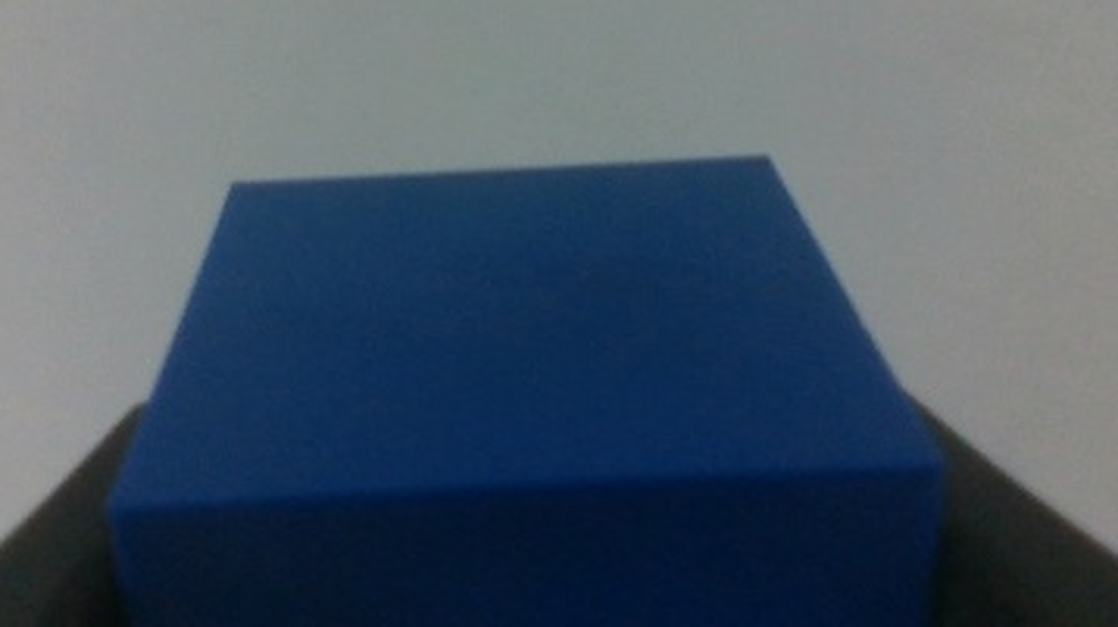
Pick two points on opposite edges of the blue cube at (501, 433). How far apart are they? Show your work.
Real size ≈ 5.6 cm
Edge pixels: (138, 435), (925, 431)
Size in the image = √((925 − 138)² + (435 − 431)²) = 787 px
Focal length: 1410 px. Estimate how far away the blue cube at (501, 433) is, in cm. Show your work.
Depth = focal length × real size ÷ size in the image = 1410 × 5.6 ÷ 787 = 10.0 cm
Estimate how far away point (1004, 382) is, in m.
0.250
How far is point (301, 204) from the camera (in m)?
0.153
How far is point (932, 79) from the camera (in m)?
0.241
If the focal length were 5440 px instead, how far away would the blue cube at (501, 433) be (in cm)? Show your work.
Depth = focal length × real size ÷ size in the image = 5440 × 5.6 ÷ 787 = 38.7 cm
